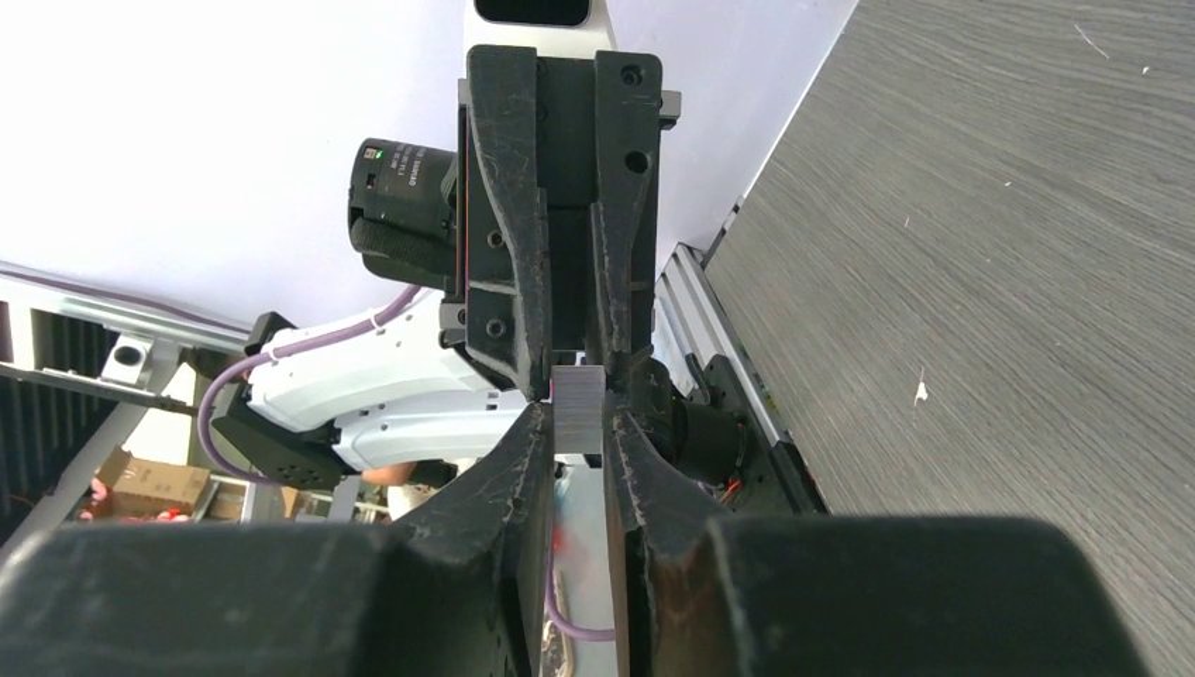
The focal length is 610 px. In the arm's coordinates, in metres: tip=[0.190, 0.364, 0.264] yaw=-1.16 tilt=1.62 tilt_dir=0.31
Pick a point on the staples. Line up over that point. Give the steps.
Staples: pixel (578, 395)
Going straight down, the gripper lands at: (1188, 606)
Error right in the picture ≈ 0.010 m (measured in the arm's xy plane; from this camera angle, the point appears left of the landing spot)
Error up in the picture ≈ -0.002 m
Picture right, in the arm's axes = (cos(yaw), sin(yaw)) = (cos(-1.16), sin(-1.16)) = (0.399, -0.917)
Picture up, in the arm's axes = (-sin(yaw), cos(yaw)) = (0.917, 0.399)
Move = error right × picture right + error up × picture up = 0.010 × (0.399, -0.917) + (-0.002) × (0.917, 0.399) = (0.002, -0.010) m
New position = tip + move = (0.190, 0.364) + (0.002, -0.010) = (0.192, 0.354) m
Length of the move = √(0.002² + (-0.010)²) = 0.010 m
Lined up already (within 0.02 m)? 0.010 < 0.02, so yes
